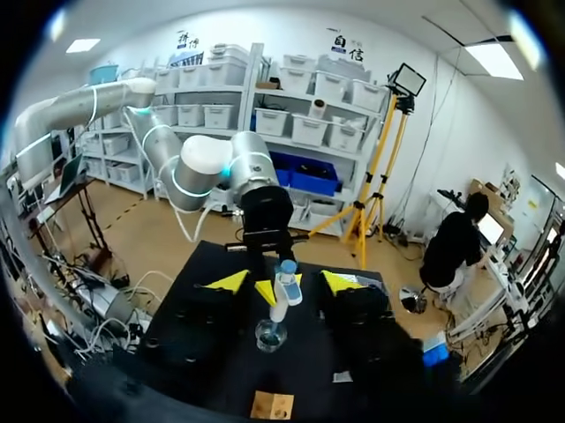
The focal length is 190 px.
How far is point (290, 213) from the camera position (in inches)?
10.71

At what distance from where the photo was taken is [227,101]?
1810 millimetres

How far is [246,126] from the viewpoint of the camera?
1498mm

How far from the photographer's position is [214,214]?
6.673 feet

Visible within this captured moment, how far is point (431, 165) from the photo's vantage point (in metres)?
1.864

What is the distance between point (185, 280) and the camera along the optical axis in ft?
1.537

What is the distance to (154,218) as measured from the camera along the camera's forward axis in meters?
1.751

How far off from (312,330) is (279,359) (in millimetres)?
121

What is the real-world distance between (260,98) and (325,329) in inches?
75.01

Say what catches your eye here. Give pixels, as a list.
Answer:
- beaker (269, 336)
- rack (271, 405)

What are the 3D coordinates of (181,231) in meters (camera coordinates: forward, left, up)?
(1.682, 1.069, -0.260)

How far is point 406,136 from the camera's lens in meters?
1.766

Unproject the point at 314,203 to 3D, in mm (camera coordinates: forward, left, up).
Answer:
(2040, -315, 31)

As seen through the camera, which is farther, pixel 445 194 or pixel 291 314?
pixel 445 194

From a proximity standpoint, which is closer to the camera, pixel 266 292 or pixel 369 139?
pixel 266 292

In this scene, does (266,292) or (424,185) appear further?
(424,185)

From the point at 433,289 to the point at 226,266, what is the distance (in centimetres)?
151.9

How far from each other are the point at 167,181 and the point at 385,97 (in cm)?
163.9
